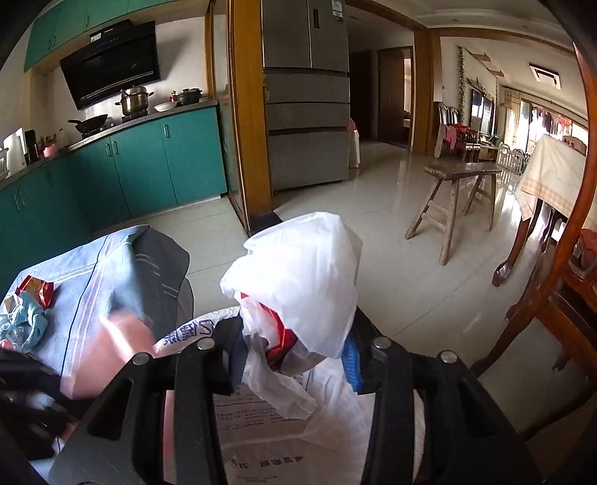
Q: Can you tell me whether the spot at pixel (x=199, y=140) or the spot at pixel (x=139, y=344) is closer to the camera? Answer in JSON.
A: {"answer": "spot at pixel (x=139, y=344)"}
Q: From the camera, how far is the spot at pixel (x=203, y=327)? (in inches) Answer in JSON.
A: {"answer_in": 9.3}
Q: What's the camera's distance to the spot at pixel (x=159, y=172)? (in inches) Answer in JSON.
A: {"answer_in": 57.6}
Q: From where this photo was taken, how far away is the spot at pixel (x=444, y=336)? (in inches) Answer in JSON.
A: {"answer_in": 26.6}
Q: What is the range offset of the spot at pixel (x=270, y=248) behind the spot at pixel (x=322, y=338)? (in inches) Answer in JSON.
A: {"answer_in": 0.8}
